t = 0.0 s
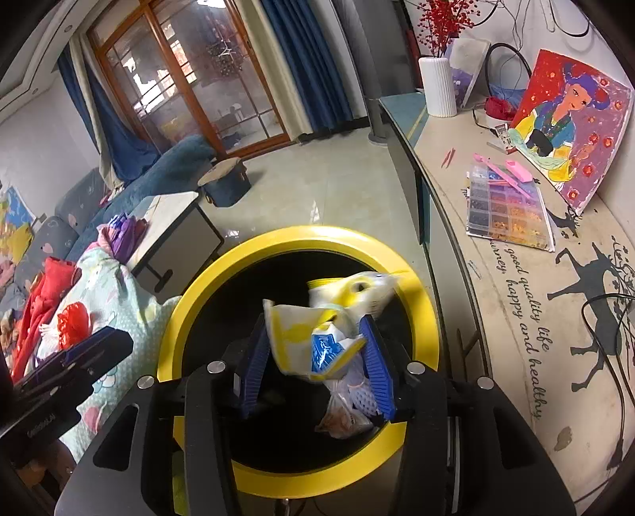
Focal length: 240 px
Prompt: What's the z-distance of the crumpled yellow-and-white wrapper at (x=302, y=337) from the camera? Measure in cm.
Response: 12.1 centimeters

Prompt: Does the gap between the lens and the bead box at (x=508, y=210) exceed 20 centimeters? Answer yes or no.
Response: yes

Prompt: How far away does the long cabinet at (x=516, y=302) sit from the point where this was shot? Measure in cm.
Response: 20.7 centimeters

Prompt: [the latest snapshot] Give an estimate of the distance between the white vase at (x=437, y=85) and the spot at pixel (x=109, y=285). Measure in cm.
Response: 89.2 centimeters

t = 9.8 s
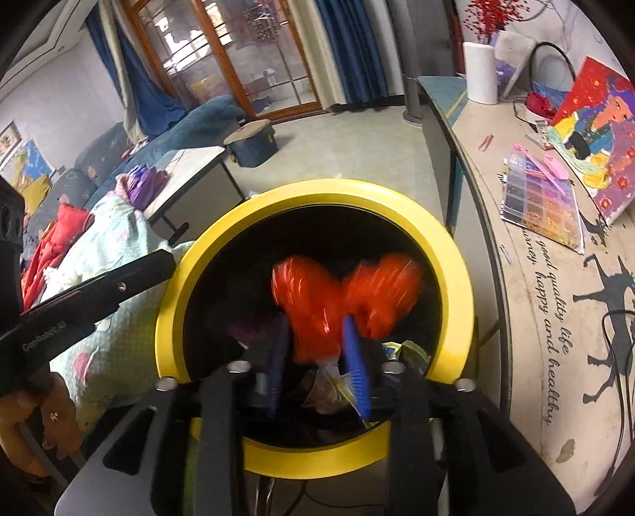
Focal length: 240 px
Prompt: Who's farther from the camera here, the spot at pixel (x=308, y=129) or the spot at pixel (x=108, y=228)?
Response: the spot at pixel (x=308, y=129)

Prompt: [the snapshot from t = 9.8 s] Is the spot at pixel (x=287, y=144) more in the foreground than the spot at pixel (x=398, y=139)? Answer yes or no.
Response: no

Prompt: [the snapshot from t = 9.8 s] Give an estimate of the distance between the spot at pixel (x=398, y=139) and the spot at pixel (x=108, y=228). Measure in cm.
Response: 141.7 centimeters

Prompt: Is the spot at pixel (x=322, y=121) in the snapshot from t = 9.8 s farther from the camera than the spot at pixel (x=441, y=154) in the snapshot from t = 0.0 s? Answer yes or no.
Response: yes

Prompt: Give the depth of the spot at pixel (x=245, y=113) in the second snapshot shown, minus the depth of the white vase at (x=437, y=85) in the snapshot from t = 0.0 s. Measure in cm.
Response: 149.2 centimeters

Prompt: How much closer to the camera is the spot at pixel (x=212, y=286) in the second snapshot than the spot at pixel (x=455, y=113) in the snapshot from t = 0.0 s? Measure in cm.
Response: 30.3 centimeters

